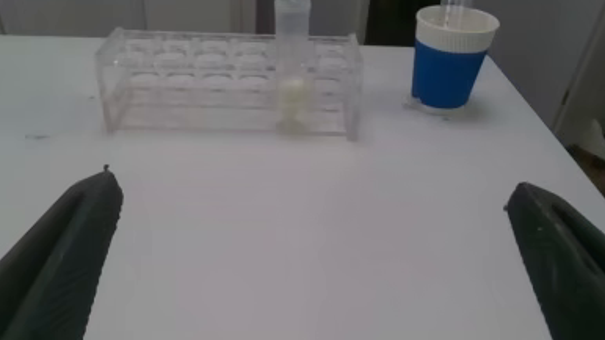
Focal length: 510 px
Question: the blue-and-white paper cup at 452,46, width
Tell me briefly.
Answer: Around 62 millimeters, I'd say.

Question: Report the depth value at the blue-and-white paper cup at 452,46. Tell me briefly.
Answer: About 478 millimeters.

